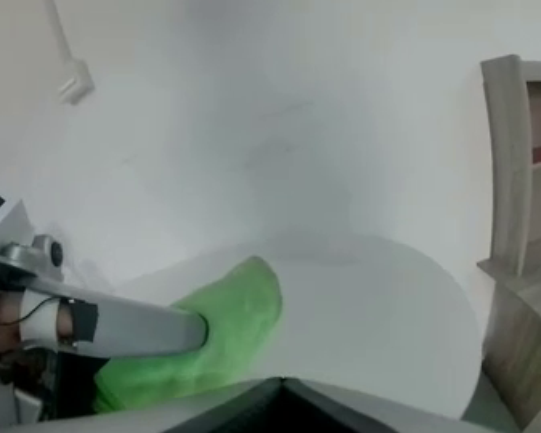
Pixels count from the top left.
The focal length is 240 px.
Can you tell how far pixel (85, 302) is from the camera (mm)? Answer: 102 mm
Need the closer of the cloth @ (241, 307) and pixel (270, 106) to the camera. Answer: The cloth @ (241, 307)
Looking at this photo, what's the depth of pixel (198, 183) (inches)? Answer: 24.1 in
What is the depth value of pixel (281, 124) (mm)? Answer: 566 mm
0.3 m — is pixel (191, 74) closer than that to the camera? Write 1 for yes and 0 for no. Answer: 0
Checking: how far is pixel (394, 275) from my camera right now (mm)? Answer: 302 mm
